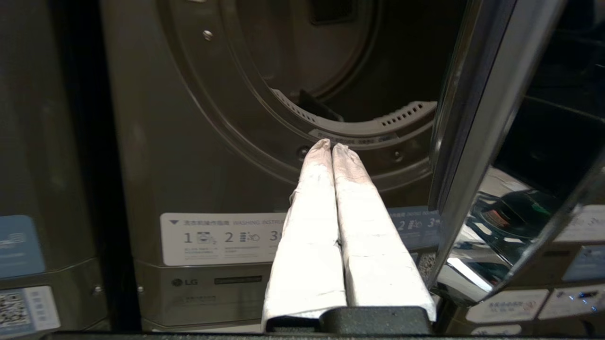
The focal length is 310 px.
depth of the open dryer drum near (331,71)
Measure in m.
1.074 m.

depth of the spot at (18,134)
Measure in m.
0.357 m.

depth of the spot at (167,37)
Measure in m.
0.357 m.

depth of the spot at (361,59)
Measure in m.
1.087 m.

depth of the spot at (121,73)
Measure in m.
0.363 m.

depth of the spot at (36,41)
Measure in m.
0.338 m.

